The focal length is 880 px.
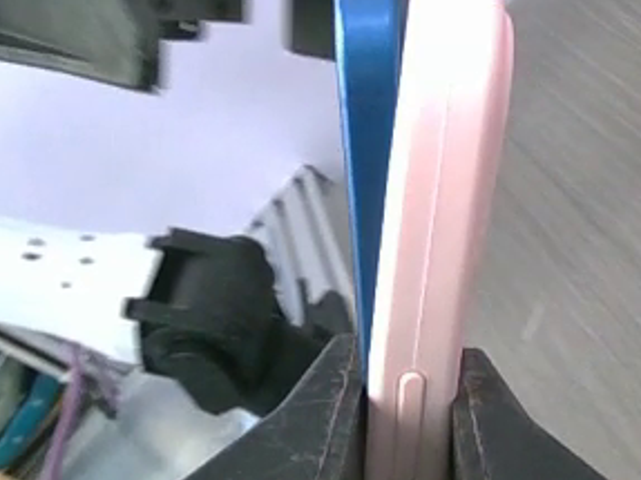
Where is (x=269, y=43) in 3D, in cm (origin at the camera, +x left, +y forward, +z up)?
(4.2, 76.8, 16.9)

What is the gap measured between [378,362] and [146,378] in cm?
77.6

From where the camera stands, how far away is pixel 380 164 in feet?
0.363

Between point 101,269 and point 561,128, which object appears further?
point 561,128

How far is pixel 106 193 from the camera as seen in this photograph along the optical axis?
814 millimetres

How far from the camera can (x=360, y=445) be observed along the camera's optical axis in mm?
104

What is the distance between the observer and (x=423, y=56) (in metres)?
0.099

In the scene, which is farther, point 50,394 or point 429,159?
point 50,394

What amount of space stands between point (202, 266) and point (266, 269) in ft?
0.131

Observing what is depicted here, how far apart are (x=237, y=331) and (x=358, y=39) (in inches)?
15.74

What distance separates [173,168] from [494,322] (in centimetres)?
40.7

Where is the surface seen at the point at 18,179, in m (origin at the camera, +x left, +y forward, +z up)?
(0.259, 0.793, 0.052)

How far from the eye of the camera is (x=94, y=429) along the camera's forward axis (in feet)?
2.905

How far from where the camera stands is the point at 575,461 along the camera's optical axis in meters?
0.088

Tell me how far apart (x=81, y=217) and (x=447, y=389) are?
749 mm

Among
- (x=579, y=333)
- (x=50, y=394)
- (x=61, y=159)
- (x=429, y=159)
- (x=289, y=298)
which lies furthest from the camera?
(x=50, y=394)

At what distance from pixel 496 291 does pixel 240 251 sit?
0.154m

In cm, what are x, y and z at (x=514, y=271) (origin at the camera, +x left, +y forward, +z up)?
(-11.5, 50.8, -1.8)

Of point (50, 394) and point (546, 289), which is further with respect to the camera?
point (50, 394)

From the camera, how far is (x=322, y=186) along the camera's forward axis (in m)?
0.796

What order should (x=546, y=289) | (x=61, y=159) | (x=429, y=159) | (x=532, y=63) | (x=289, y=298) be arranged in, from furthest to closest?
1. (x=61, y=159)
2. (x=289, y=298)
3. (x=532, y=63)
4. (x=546, y=289)
5. (x=429, y=159)

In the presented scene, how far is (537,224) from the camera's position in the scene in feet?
1.700

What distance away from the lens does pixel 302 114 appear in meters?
0.807
